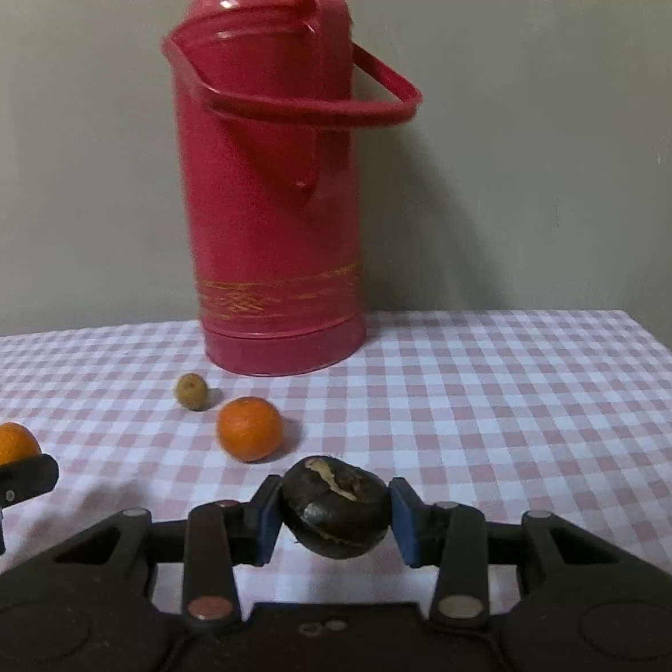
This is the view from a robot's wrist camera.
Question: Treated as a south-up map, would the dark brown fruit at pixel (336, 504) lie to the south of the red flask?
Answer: No.

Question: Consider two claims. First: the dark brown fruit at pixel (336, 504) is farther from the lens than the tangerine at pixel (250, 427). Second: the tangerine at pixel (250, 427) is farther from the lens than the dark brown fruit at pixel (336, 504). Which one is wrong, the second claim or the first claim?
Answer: The first claim.

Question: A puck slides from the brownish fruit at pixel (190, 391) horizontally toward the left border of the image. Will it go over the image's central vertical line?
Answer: No.

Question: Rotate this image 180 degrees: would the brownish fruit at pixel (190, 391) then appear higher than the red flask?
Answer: Yes.

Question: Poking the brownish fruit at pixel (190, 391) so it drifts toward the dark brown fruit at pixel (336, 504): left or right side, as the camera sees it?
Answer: Left.

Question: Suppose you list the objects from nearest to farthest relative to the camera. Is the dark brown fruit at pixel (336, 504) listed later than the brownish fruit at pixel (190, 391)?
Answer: No.

